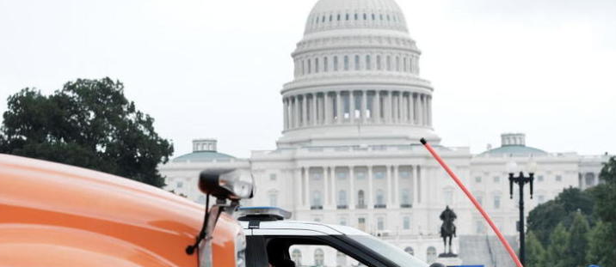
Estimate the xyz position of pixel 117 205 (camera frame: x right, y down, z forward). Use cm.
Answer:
(-62, 24, 512)

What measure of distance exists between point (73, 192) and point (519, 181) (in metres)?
36.9

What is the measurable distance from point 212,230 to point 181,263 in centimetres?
15

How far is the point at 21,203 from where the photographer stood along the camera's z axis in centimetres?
492

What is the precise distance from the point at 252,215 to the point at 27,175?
6.42 meters

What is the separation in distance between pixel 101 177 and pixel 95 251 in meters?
0.59

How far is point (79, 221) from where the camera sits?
16.3ft

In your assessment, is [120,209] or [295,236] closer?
[120,209]

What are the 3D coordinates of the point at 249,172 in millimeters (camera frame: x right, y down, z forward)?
(-202, 133, 5364)

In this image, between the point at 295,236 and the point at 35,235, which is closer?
the point at 35,235

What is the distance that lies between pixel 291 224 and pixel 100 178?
577 centimetres

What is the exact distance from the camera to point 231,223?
5520mm

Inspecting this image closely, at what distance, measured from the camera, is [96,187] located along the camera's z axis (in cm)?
522

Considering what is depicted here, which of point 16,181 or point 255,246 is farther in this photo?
point 255,246

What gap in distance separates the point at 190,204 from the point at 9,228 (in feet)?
2.64

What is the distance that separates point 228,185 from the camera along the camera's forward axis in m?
5.09

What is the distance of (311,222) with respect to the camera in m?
11.7

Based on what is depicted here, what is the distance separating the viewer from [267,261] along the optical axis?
10.9 metres

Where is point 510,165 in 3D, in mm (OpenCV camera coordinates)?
(5542, 871, 42941)

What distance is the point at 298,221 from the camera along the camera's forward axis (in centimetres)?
1142

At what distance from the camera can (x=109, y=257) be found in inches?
192
